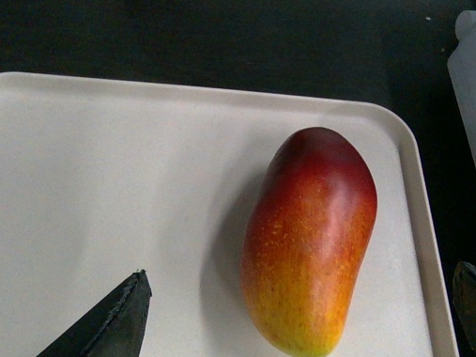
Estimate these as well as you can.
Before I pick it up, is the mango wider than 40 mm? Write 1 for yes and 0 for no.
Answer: 1
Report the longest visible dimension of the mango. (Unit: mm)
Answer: 114 mm.
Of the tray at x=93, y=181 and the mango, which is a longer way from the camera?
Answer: The tray.
